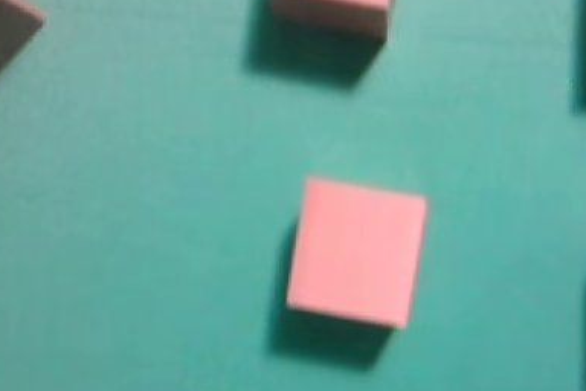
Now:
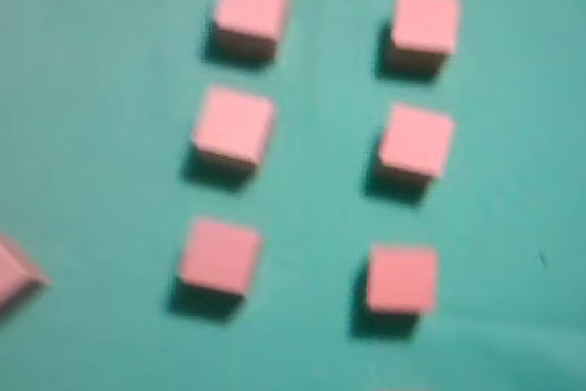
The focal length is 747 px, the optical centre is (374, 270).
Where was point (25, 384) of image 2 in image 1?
[27, 199]
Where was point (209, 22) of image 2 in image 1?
out of view
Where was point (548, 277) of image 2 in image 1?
out of view
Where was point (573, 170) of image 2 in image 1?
out of view
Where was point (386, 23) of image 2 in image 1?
out of view
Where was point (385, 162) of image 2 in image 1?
out of view
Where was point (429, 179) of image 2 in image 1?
out of view
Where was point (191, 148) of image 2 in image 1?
out of view
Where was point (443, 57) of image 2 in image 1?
out of view
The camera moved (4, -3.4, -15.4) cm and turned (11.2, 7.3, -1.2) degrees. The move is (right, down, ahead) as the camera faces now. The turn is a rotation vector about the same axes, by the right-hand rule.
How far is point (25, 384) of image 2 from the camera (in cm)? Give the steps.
In image 1: (27, 199)
Lens distortion: small
Without the rotation = (27, 199) rotated by (-11.2, -7.3, 1.2) degrees = (-97, 337)
Shift in x = -97 - 25 = -122 px
Pixels from centre = -97 - 374 = -471 px
Depth = (focal length * move right - pixels from centre * move ahead) / shift = (747 * 4 - (-471) * (-15.4)) / (-122) = (2988 - 7253.4) / (-122) = -4265.4 / (-122) = 35.0 cm
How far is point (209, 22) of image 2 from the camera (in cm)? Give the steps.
In image 1: out of view, so can't triangulate
Depth by eye: about 38.3 cm
